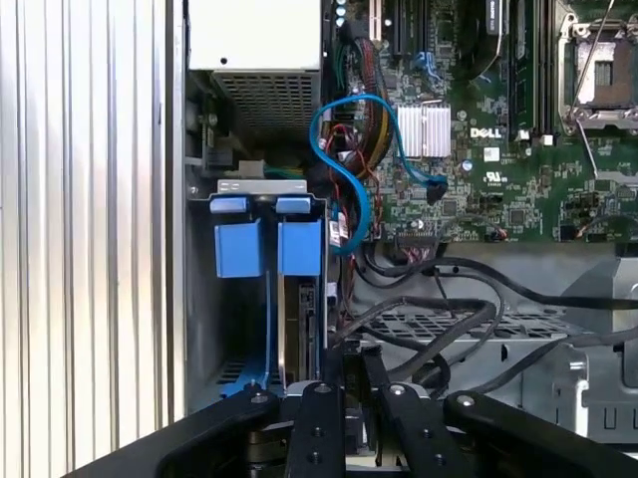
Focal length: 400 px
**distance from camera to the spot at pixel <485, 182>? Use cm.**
33.2cm

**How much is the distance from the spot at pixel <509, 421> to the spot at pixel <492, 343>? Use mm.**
180mm

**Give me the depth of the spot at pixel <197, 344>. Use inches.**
8.7in

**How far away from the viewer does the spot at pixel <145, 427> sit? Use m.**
0.345m

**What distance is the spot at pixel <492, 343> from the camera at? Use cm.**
25.5cm

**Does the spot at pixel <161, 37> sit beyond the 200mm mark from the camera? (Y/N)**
Y

